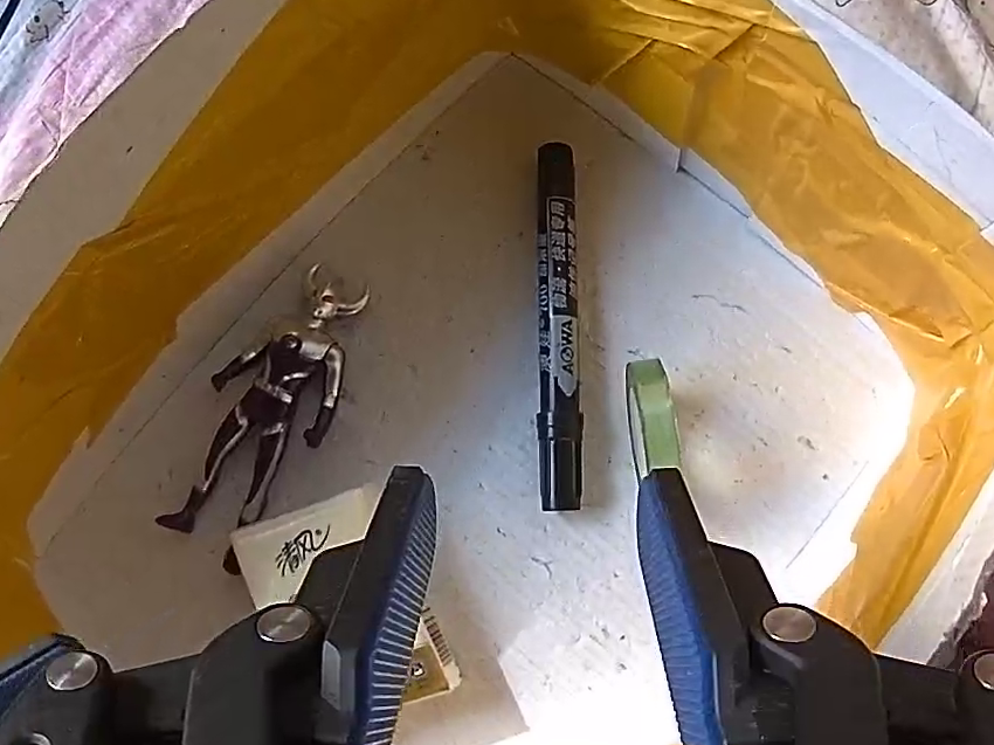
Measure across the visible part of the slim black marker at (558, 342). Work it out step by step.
Real span: about 13.4 cm
Endpoints: (558, 142), (558, 512)
Apparent span = 512 - 142 = 370 px
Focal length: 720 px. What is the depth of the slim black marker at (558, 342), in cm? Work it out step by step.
Distance from the camera = focal length * real span / apparent span = 720 * 13.4 / 370 = 26.1 cm
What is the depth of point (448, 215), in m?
0.27
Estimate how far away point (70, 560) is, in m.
0.24
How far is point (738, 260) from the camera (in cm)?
26.1
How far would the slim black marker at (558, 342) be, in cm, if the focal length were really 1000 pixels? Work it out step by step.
Distance from the camera = focal length * real span / apparent span = 1000 * 13.4 / 370 = 36.2 cm
